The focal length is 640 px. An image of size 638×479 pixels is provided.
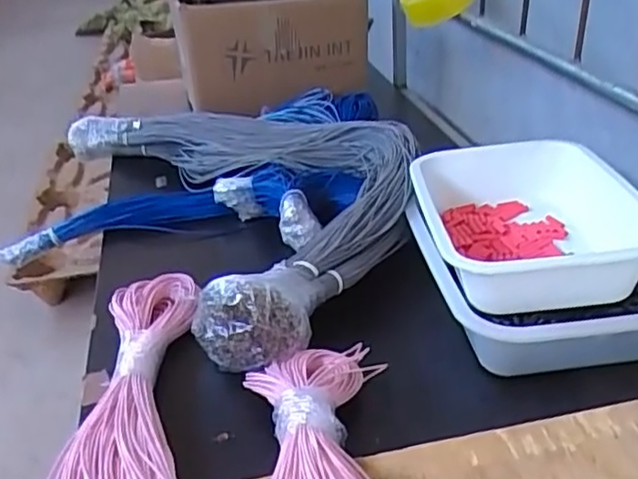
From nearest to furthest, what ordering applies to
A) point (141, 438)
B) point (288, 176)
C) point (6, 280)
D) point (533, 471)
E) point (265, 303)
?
point (533, 471)
point (141, 438)
point (265, 303)
point (288, 176)
point (6, 280)

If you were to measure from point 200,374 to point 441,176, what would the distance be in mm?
371

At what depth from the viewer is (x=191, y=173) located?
102.2 cm

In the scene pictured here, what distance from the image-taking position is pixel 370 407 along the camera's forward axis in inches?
25.50

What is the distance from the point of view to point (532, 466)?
0.473 m

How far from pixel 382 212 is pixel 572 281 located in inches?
10.02

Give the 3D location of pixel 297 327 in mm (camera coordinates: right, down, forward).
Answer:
(-21, 84, 617)

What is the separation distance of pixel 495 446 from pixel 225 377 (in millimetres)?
285

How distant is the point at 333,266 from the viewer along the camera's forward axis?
0.712 m

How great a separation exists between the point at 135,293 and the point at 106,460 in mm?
256

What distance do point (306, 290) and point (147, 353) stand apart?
0.169m

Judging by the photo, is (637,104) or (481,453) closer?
(481,453)

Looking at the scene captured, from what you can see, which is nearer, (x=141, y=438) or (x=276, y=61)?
(x=141, y=438)

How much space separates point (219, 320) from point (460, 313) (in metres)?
0.228

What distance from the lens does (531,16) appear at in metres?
0.903

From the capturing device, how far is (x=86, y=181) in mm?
2181

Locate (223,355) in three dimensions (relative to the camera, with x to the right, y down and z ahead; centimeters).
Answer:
(-9.5, 11.5, 64.3)

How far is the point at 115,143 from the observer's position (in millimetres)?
1116

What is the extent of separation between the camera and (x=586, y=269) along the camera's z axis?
558 millimetres

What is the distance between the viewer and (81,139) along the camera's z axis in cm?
110.0

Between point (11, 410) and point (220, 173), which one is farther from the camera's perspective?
point (11, 410)

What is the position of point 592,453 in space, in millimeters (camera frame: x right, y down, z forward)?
(205, 160, 475)

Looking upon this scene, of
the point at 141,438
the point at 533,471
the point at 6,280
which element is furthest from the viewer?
the point at 6,280
